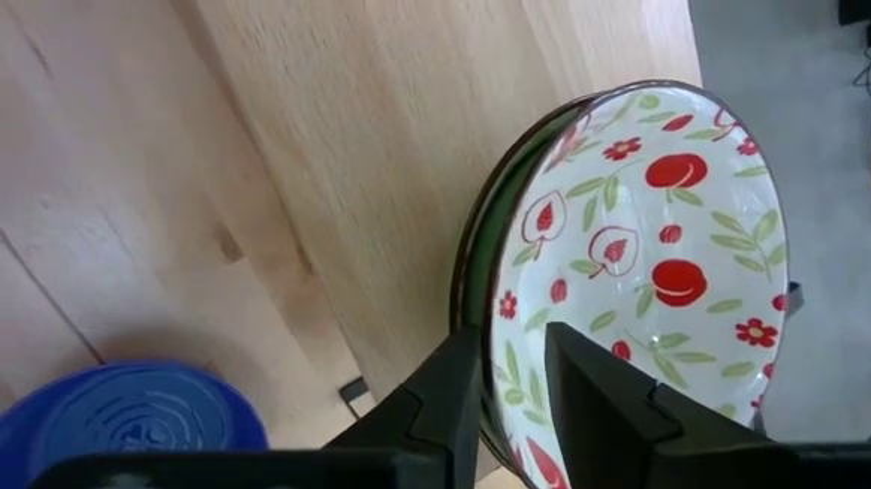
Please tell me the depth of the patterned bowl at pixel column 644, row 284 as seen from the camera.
about 175 mm

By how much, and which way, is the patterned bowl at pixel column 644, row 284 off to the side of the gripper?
right 50 mm

